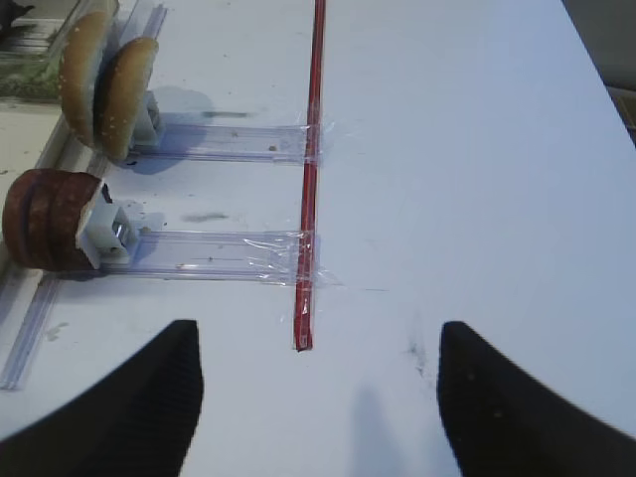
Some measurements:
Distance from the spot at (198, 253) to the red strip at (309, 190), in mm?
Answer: Best guess: 97 mm.
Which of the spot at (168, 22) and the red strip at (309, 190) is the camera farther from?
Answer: Probably the spot at (168, 22).
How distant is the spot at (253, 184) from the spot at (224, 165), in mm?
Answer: roughly 32 mm
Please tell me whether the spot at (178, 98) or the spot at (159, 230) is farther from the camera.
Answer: The spot at (178, 98) is the farther one.
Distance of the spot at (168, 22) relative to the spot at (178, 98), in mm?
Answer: It's about 121 mm.
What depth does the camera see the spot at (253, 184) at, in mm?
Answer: About 375 mm from the camera.
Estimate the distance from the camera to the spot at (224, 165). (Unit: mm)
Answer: About 386 mm.
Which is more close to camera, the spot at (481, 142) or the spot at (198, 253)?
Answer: The spot at (198, 253) is closest.
